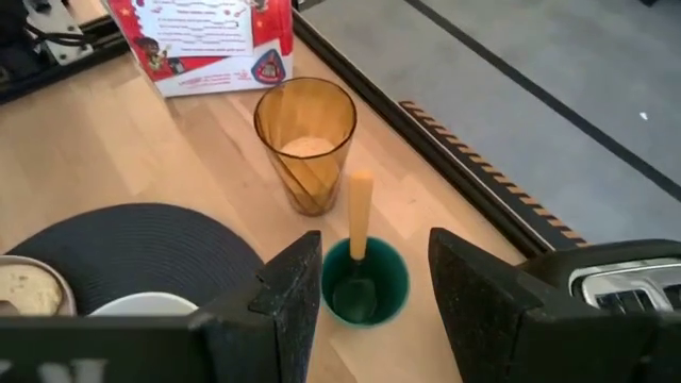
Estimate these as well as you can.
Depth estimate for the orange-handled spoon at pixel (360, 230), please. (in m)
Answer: 0.30 m
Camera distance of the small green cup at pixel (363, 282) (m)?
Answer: 0.37 m
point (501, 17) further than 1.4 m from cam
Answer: yes
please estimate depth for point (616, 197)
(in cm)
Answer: 141 cm
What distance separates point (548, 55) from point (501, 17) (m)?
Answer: 0.35 m
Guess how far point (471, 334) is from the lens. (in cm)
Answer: 8 cm
